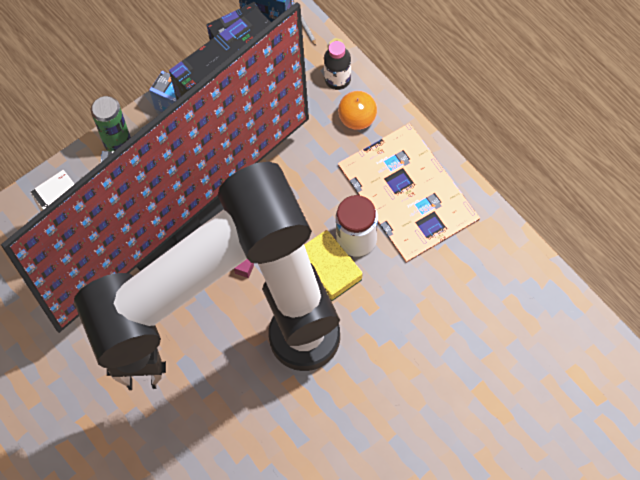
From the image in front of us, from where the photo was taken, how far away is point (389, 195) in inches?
91.27

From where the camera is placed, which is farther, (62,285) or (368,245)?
(368,245)

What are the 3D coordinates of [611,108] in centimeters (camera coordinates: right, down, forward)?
(73.3, -33.1, 316.4)

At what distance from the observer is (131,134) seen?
2.40 meters

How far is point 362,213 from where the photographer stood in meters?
2.19

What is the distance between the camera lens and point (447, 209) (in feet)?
7.56

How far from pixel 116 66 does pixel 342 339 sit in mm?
1338

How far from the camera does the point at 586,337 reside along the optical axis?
220.6 centimetres

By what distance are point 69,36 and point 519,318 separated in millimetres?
1620

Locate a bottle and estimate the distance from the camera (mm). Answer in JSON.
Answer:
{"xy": [337, 66], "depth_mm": 2351}

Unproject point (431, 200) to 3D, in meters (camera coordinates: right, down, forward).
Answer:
(0.205, -0.073, 2.312)

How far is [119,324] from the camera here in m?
1.77

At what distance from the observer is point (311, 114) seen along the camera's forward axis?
94.62 inches

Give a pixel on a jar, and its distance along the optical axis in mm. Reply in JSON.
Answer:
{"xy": [356, 225], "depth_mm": 2178}

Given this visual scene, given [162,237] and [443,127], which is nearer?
[162,237]

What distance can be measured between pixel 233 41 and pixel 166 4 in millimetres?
1240

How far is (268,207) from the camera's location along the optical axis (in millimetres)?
1663

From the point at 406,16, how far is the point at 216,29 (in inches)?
43.67

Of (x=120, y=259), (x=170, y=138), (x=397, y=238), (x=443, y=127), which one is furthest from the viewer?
(x=443, y=127)
